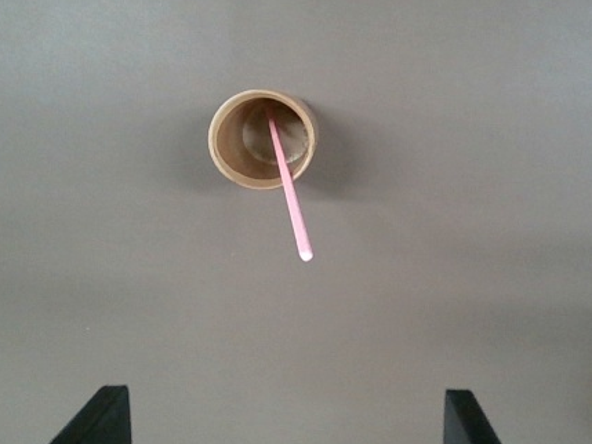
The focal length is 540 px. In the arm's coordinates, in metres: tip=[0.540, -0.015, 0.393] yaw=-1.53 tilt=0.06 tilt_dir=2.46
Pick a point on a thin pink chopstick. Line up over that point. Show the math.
Thin pink chopstick: pixel (304, 247)
Where the gripper would land: (328, 205)
Error right in the image ≈ -0.010 m
Error up in the image ≈ 0.003 m
Image right, in the arm's axes = (cos(yaw), sin(yaw)) = (cos(-1.53), sin(-1.53)) = (0.041, -0.999)
Image up, in the arm's axes = (-sin(yaw), cos(yaw)) = (0.999, 0.041)
Move = error right · image right + error up · image up = -0.010 · (0.041, -0.999) + 0.003 · (0.999, 0.041) = (0.003, 0.010) m
Target = tip + move = (0.540, -0.015) + (0.003, 0.010) = (0.543, -0.005) m
Length of the move = √(0.003² + 0.010²) = 0.010 m
Lined up to begin with (within 0.02 m)? 0.010 < 0.02, so yes
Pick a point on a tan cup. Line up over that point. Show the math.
Tan cup: pixel (239, 139)
Where the gripper would land: (328, 205)
Error right in the image ≈ -0.082 m
Error up in the image ≈ 0.068 m
Image right, in the arm's axes = (cos(yaw), sin(yaw)) = (cos(-1.53), sin(-1.53)) = (0.041, -0.999)
Image up, in the arm's axes = (-sin(yaw), cos(yaw)) = (0.999, 0.041)
Move = error right · image right + error up · image up = -0.082 · (0.041, -0.999) + 0.068 · (0.999, 0.041) = (0.065, 0.085) m
Target = tip + move = (0.540, -0.015) + (0.065, 0.085) = (0.605, 0.070) m
Length of the move = √(0.065² + 0.085²) = 0.107 m
Lined up to begin with (within 0.02 m)? 0.107 ≥ 0.02, so no
